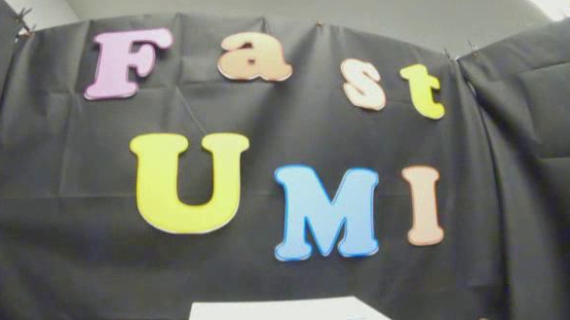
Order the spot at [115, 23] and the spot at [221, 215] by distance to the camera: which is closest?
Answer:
spot at [221, 215]
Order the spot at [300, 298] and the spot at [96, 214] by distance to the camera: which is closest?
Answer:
spot at [96, 214]
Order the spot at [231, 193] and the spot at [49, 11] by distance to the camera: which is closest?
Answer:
spot at [231, 193]
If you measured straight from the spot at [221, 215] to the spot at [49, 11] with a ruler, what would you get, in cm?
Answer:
232.8
